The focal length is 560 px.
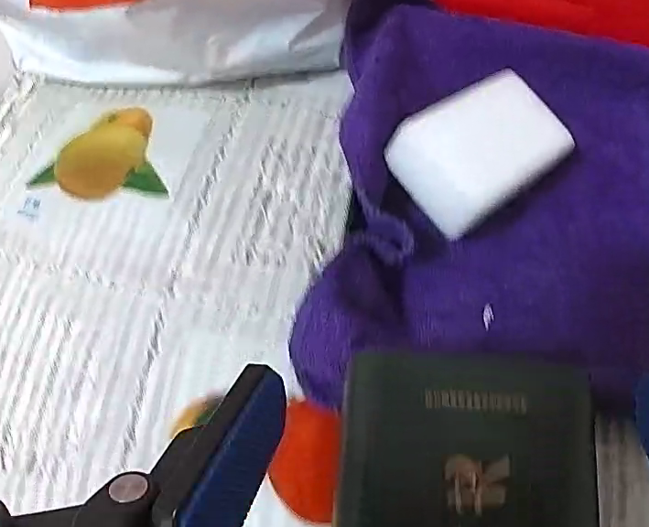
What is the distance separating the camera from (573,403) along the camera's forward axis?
0.512 feet

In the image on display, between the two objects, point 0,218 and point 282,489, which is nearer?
point 282,489

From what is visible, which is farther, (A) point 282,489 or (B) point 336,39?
(B) point 336,39

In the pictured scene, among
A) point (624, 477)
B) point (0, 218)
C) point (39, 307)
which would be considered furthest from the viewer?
point (0, 218)

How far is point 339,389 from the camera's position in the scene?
0.642 feet

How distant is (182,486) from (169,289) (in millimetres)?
179

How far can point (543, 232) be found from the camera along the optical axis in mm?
253

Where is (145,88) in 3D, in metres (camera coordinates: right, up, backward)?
(-0.111, 0.100, -0.312)

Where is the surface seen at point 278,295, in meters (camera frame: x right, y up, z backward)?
(-0.020, -0.014, -0.248)

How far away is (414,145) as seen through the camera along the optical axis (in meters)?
0.232

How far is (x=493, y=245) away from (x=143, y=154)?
18.8 cm

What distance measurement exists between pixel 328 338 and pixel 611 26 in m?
0.251

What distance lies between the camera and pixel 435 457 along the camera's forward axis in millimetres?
151

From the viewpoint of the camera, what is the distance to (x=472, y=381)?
162mm

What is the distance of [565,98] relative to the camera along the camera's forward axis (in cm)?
29.3

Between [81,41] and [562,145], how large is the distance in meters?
0.265

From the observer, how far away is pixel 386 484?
0.489 feet

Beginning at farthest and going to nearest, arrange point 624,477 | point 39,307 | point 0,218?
1. point 0,218
2. point 39,307
3. point 624,477

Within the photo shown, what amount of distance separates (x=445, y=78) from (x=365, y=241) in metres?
0.130

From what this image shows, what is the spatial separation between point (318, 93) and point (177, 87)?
8.5cm

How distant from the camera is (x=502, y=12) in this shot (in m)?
0.297

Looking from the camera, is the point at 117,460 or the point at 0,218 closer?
the point at 117,460

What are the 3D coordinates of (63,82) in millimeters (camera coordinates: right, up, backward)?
(-173, 109, -322)
